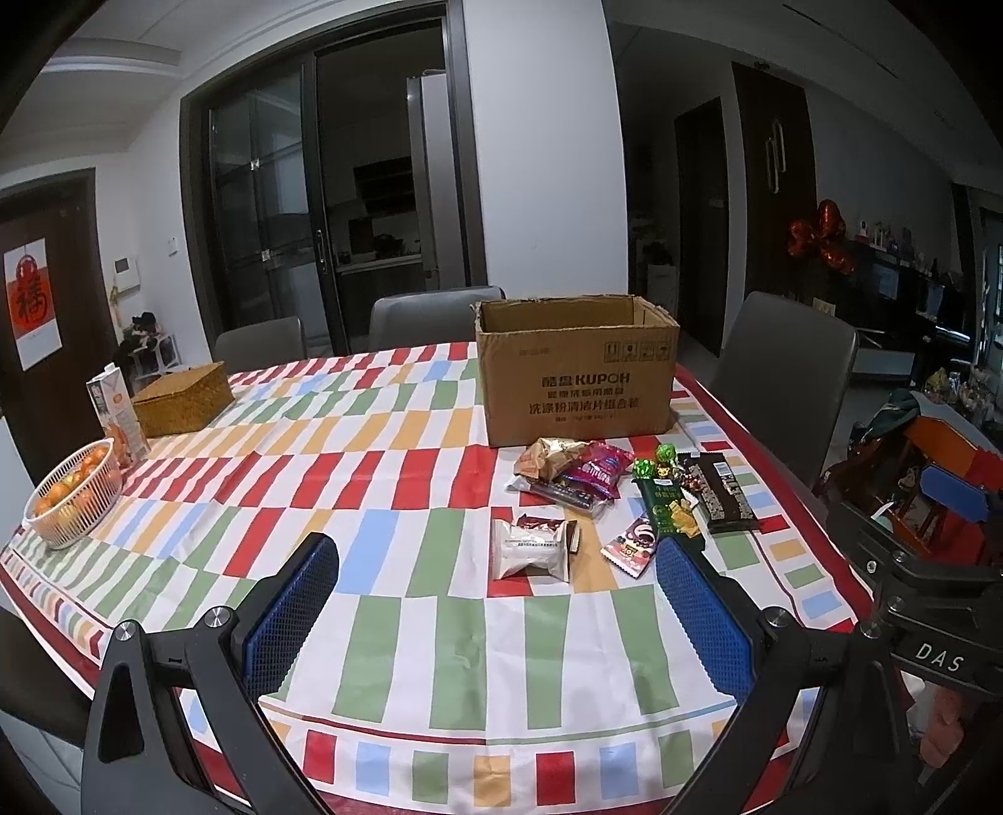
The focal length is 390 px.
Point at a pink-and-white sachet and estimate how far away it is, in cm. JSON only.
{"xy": [635, 543], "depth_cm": 30.7}
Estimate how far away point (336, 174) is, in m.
2.96
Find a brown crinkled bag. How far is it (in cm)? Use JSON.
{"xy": [547, 455], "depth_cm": 38.4}
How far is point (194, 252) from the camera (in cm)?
141.7
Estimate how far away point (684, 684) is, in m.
0.20
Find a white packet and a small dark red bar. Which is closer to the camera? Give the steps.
White packet: pixel (533, 550), depth ≈ 29.3 cm
Small dark red bar: pixel (544, 522), depth ≈ 33.5 cm
Compare the depths: 29.3 < 33.5
Closer to the camera: white packet
